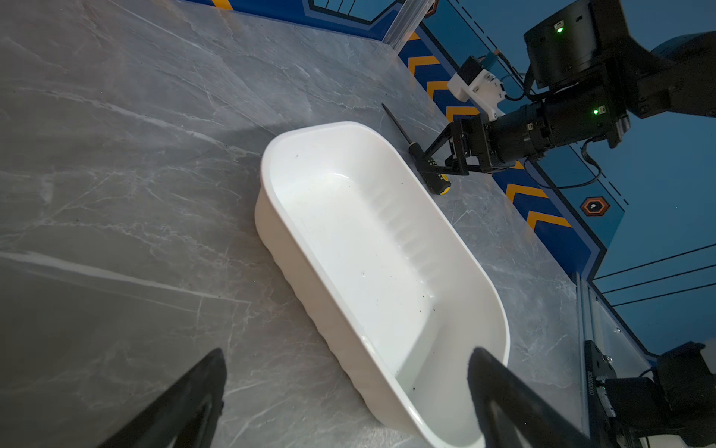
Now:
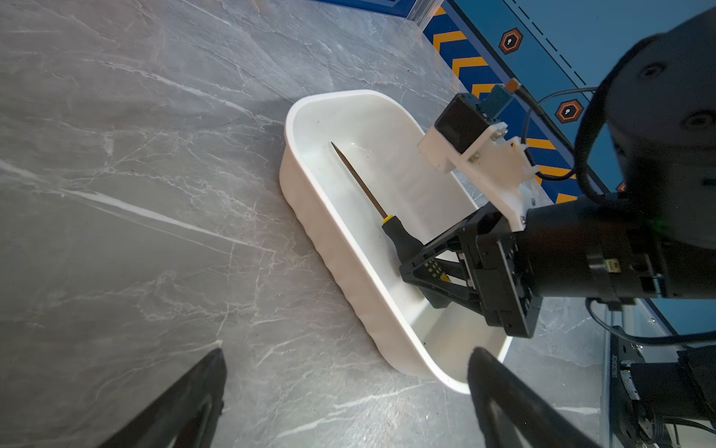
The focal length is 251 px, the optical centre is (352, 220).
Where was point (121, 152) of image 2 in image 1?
[62, 199]
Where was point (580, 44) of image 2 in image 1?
hidden
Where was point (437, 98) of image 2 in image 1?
[414, 121]
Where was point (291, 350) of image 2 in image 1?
[269, 420]
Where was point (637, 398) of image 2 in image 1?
[613, 414]
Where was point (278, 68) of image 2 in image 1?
[252, 94]
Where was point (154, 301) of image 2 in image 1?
[101, 383]
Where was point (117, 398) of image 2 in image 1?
out of view
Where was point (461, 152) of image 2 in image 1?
moved
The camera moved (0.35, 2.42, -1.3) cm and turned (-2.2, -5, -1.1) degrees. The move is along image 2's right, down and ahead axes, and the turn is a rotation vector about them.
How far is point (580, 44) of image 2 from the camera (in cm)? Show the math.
Same point in image 1: hidden, so can't triangulate
Depth by eye ~ 51.7 cm
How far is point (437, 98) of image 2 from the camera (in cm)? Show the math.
Same point in image 1: (414, 121)
Lens distortion: small, but non-square pixels can throw off triangulation
Depth by eye ~ 50.1 cm
